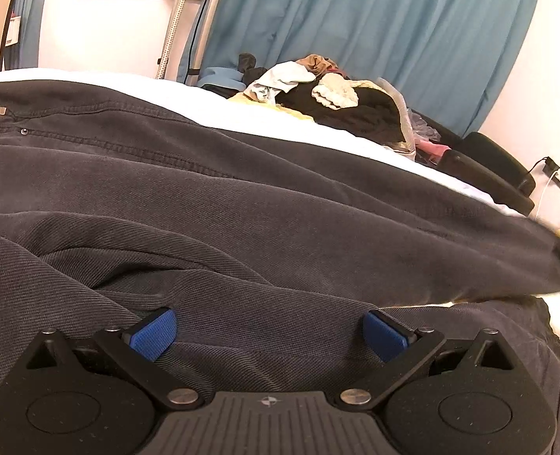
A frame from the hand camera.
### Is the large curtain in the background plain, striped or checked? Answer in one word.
Plain

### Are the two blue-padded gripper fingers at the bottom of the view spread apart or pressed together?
The two gripper fingers are spread apart.

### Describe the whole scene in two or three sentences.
A large piece of dark fabric with stitched seams, which looks like clothing, is spread across a white surface in the foreground, with a black gripper with blue pads at the bottom edge. Behind it is a messy pile of fabric items in black, white, yellow and brown, with a blue-teal curtain and a pale wall further back. Black padded-looking shapes stand to the right of the pile.

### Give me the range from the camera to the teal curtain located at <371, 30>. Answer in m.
About 1.151m.

